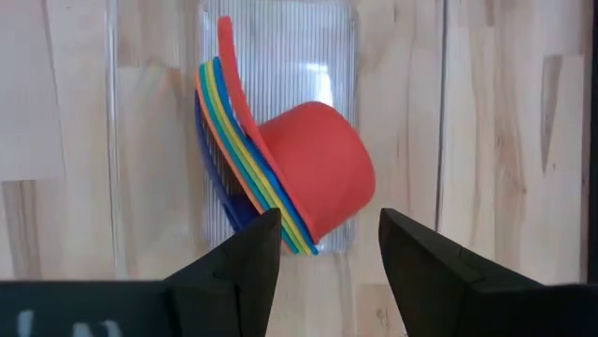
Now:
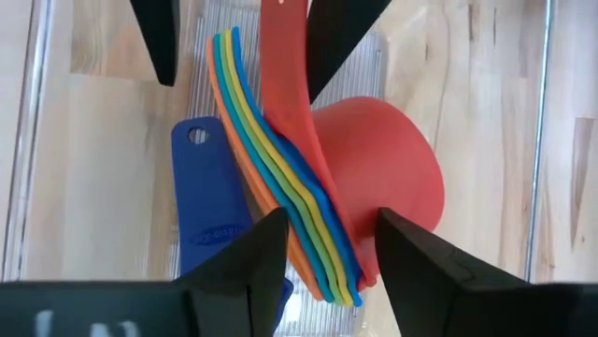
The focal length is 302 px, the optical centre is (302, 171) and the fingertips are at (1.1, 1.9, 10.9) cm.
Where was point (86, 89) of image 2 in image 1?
[134, 88]
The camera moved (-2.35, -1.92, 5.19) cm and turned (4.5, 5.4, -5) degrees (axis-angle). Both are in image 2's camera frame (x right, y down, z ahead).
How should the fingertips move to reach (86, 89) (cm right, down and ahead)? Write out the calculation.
Match in image 1: (134, 88)
Lens distortion: small
With the camera's turn undone = (134, 88) rotated by (-4.5, -5.4, 5) degrees = (106, 93)
Parallax in x = 106 - 86 = 20 px
Pixels from centre = 106 - 302 = -196 px
Depth = (focal length · move right - pixels from centre · move ahead) / parallax = (302 · (-2.35) - (-196) · 5.19) / 20 = (-709.7 - (-1017.24)) / 20 = 307.54 / 20 = 15.4 cm
Right of the camera = (x - centre x) · depth / focal length = (86 - 302) · 15.4 / 302 = -11.0 cm
Down from the camera = (y - centre y) · depth / focal length = (89 - 171) · 15.4 / 302 = -4.2 cm
From the fingertips = (right, down, depth) - fingertips = (-11.0, -4.2, 15.4) - (1.1, 1.9, 10.9) = (-12.1, -6.1, 4.5) cm
Is that point where the fingertips would close? no
